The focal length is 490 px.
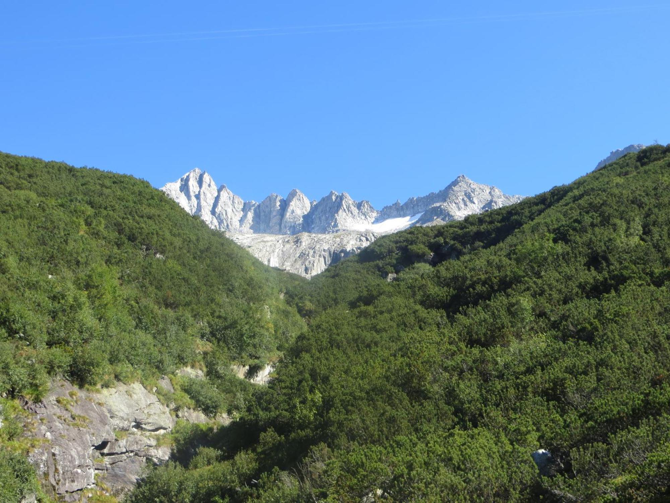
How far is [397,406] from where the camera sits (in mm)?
29594

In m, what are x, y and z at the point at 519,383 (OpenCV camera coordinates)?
(10.53, 7.52, 27.97)

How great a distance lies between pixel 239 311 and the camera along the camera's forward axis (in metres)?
57.2

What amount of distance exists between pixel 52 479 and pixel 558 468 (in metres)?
26.6

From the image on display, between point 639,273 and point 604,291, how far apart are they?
293 cm

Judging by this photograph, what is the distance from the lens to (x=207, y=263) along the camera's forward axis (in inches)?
2520

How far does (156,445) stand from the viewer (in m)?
36.8

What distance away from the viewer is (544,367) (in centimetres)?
2953

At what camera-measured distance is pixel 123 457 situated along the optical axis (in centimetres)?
3400

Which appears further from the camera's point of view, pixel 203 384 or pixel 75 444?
pixel 203 384

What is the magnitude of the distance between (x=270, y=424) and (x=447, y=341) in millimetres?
14663

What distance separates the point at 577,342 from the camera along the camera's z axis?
32562 mm

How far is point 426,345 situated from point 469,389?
27.2 feet

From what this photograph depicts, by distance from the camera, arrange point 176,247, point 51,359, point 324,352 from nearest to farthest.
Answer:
point 51,359
point 324,352
point 176,247

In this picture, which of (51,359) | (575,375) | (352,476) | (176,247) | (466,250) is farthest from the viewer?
(466,250)

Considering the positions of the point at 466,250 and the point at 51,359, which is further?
the point at 466,250

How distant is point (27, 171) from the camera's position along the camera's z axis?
6500 cm

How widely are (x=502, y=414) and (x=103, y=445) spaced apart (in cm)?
2585

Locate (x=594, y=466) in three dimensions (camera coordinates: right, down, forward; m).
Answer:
(9.86, 8.14, 18.56)

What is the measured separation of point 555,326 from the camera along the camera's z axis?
36406 mm

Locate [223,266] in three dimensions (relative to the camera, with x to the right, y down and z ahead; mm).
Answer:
(-14844, 2031, 65188)

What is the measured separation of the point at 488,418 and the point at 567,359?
722 centimetres
